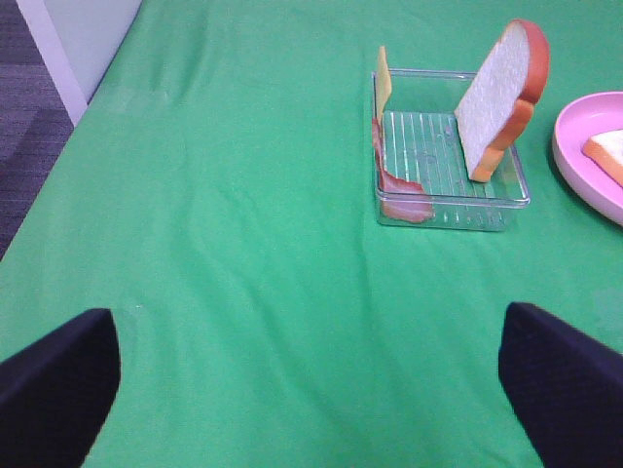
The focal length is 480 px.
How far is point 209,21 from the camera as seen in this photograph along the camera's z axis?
2.283 ft

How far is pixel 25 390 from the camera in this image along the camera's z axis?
0.273 feet

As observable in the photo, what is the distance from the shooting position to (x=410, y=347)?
38.3 cm

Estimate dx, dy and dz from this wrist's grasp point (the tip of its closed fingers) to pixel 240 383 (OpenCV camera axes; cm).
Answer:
(-5.1, 9.6, 24.1)

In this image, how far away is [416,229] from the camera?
45.9cm

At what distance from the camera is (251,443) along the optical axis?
1.102 ft

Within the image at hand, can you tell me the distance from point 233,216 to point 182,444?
0.667 ft

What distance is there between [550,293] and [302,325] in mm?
216

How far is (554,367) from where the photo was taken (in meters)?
0.099

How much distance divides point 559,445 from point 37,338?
1.285ft

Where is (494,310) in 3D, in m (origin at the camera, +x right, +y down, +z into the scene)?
(0.155, 0.082, 0.406)

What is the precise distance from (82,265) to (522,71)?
0.421 m

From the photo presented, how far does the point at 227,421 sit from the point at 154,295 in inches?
4.90

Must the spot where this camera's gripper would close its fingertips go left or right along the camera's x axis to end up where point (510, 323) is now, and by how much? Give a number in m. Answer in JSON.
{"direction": "right", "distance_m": 0.048}

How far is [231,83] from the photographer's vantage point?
60.2 centimetres

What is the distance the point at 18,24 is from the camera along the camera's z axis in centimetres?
215.1

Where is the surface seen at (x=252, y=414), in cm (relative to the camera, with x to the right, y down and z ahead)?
(-4.1, 14.5, 34.8)

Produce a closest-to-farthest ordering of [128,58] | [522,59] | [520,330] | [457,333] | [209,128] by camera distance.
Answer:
[520,330] < [457,333] < [522,59] < [209,128] < [128,58]

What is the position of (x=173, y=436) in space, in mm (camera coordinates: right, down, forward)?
(-95, 156, 338)

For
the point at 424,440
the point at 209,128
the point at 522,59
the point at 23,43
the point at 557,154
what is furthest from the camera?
the point at 23,43

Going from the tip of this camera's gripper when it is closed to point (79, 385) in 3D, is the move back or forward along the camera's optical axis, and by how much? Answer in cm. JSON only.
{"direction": "back", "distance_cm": 2.0}

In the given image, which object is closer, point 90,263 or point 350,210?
point 90,263

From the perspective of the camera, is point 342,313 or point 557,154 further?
point 557,154

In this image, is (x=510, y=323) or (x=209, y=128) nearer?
(x=510, y=323)

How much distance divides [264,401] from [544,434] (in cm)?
27.9

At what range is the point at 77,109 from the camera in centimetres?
59.1

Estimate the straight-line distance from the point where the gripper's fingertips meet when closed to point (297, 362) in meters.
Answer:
0.266
